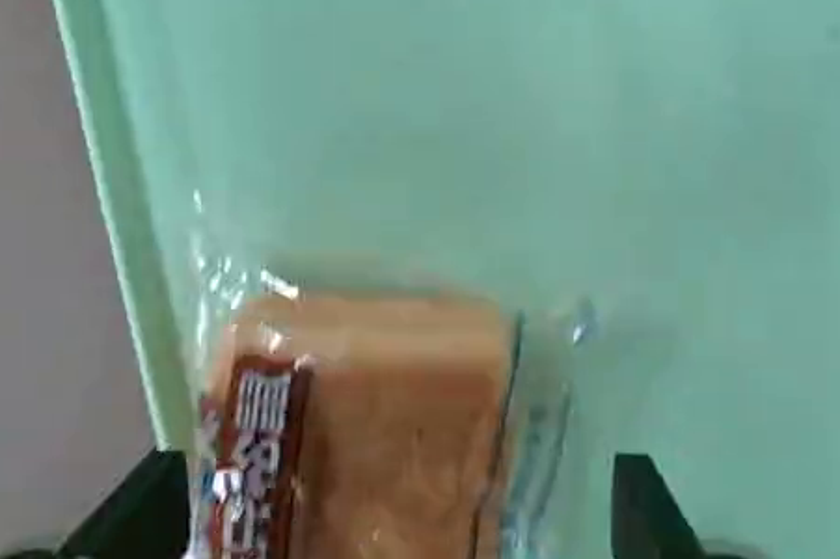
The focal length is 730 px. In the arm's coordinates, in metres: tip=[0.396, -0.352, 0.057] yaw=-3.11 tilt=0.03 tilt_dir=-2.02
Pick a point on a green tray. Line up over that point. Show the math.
Green tray: at (669, 47)
Going straight down, the gripper lands at: (407, 444)
Error right in the image: about 0.072 m
Error up in the image: about 0.097 m
Image right, in the arm's axes = (cos(yaw), sin(yaw)) = (cos(-3.11), sin(-3.11)) = (-1.000, -0.032)
Image up, in the arm's axes = (-sin(yaw), cos(yaw)) = (0.032, -1.000)
Move = error right * image right + error up * image up = 0.072 * (-1.000, -0.032) + 0.097 * (0.032, -1.000) = (-0.069, -0.099) m
Goal = tip + move = (0.396, -0.352) + (-0.069, -0.099) = (0.327, -0.451) m
Length of the move = sqrt((-0.069)^2 + (-0.099)^2) = 0.121 m
Lined up before moving (within 0.02 m)? 0.121 >= 0.02, so no
